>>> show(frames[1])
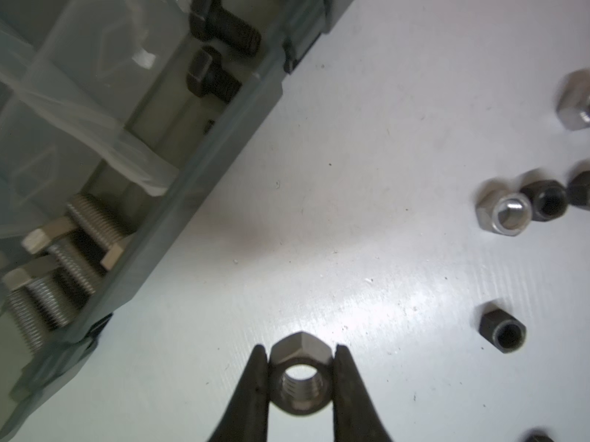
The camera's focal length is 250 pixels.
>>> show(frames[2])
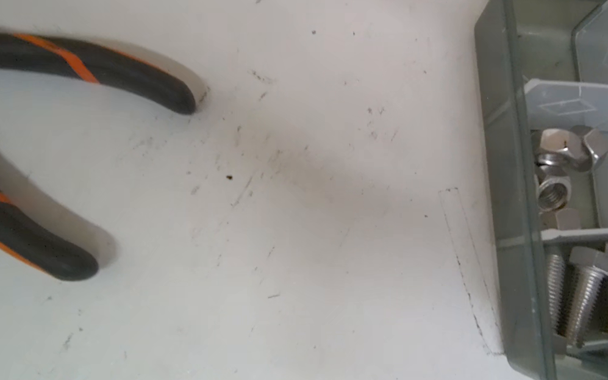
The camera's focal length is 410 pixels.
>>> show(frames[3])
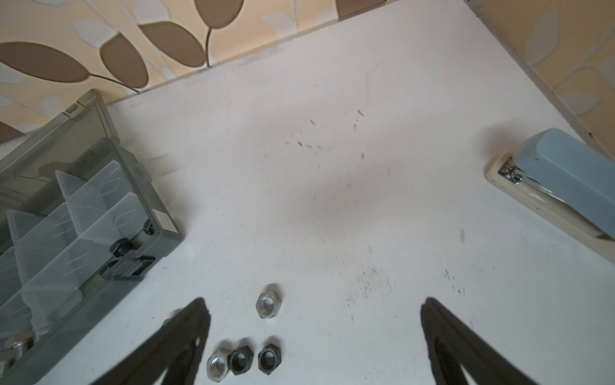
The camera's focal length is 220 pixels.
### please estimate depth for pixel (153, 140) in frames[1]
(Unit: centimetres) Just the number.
15.0

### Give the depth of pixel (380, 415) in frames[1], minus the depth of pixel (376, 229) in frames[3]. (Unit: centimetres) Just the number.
-8.8

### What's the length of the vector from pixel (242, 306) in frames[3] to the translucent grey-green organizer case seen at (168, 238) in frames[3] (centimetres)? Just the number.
12.2

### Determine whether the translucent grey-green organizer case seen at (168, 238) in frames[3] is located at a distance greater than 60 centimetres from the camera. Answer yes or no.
no

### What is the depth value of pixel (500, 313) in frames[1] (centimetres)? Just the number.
14.9

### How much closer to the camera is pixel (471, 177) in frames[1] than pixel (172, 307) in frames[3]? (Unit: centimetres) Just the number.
12.0

